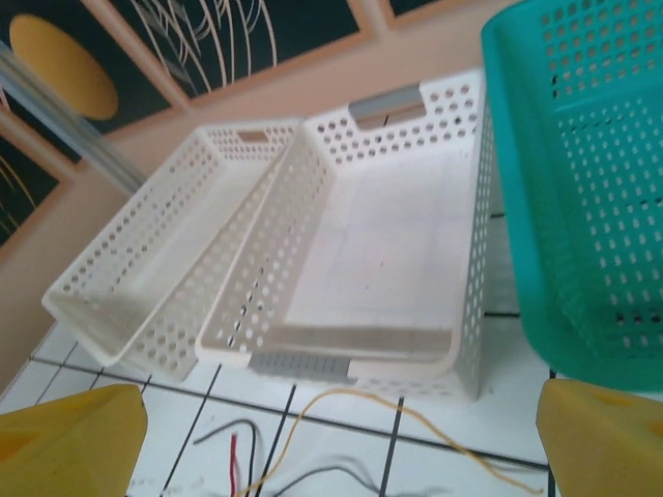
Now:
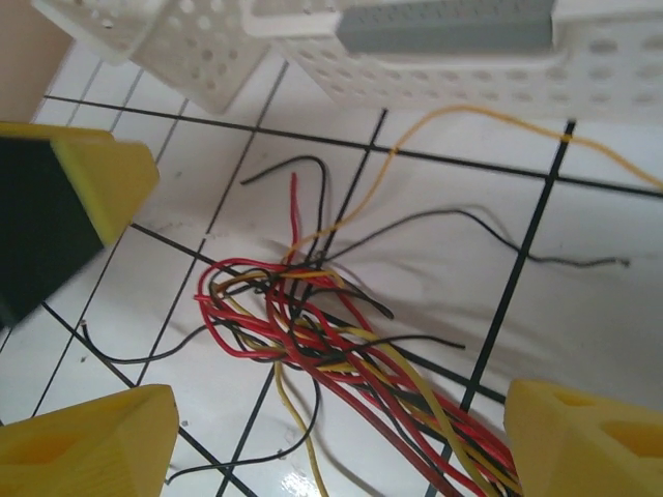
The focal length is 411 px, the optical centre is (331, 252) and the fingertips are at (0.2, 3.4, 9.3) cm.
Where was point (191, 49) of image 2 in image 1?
[160, 345]
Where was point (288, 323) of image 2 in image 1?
out of view
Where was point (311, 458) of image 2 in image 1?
out of view
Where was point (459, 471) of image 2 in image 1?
out of view
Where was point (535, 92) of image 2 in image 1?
[371, 387]
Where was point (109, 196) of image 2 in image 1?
out of view
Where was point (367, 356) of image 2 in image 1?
out of view
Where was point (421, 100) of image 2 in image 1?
[315, 383]
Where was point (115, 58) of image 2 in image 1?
[106, 361]
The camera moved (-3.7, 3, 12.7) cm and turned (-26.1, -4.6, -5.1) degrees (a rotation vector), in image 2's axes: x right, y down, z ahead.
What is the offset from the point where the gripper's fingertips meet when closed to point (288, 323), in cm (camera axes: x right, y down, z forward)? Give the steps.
Same point in image 1: out of view, so can't triangulate
Estimated depth ≈ 21.3 cm
Right of the camera = (x − centre x) × depth / focal length = (288 − 331) × 21.3 / 411 = -2.2 cm
Down from the camera = (y − centre y) × depth / focal length = (323 − 252) × 21.3 / 411 = 3.7 cm
Offset = (right, down, depth) − fingertips = (-2.2, 3.7, 21.3) − (0.2, 3.4, 9.3) = (-2.4, 0.3, 12.0) cm
Is that point where the fingertips would close? no
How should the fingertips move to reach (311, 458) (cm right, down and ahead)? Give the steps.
Same point in image 1: out of view, so can't triangulate
Estimated depth ≈ 19.8 cm
Right of the camera = (x − centre x) × depth / focal length = (311 − 331) × 19.8 / 411 = -1.0 cm
Down from the camera = (y − centre y) × depth / focal length = (458 − 252) × 19.8 / 411 = 9.9 cm
Offset = (right, down, depth) − fingertips = (-1.0, 9.9, 19.8) − (0.2, 3.4, 9.3) = (-1.2, 6.5, 10.5) cm
Is that point where the fingertips would close? no
